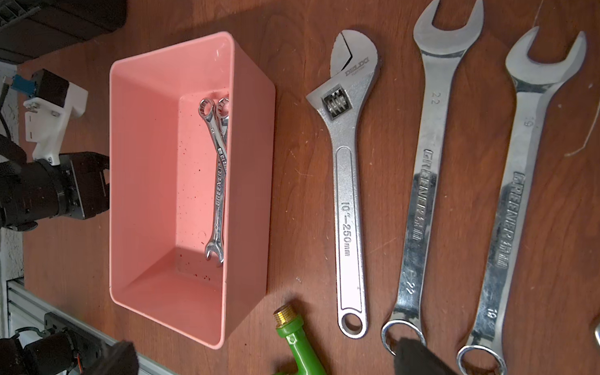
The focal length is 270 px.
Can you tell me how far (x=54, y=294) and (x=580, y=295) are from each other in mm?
723

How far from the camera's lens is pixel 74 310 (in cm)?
44.0

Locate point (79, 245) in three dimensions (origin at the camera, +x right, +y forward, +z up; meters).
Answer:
(-0.386, 0.431, -0.094)

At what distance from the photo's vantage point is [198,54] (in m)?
0.23

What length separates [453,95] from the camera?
21.6cm

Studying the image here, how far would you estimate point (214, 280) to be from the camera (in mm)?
307

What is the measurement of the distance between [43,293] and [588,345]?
774 mm

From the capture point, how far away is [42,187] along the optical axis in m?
0.26

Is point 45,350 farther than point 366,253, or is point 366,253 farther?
point 45,350

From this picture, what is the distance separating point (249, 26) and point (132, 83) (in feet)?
0.44

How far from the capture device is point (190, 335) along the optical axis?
0.21 metres

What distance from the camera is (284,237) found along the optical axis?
0.27 meters

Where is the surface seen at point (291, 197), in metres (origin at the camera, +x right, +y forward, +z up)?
(-0.010, 0.269, -0.009)

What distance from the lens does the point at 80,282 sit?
431 millimetres

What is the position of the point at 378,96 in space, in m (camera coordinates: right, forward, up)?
(0.062, 0.237, 0.069)

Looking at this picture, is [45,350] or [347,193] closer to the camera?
[347,193]

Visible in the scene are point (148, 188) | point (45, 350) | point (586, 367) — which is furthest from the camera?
point (45, 350)

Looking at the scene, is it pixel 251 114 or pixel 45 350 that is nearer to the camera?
pixel 251 114

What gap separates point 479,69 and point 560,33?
1.66 inches

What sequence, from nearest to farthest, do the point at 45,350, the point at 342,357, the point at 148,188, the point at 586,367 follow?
the point at 586,367, the point at 342,357, the point at 148,188, the point at 45,350

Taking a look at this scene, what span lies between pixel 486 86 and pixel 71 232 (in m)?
0.60

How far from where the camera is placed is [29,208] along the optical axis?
0.25 meters

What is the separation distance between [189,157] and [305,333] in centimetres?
22.6
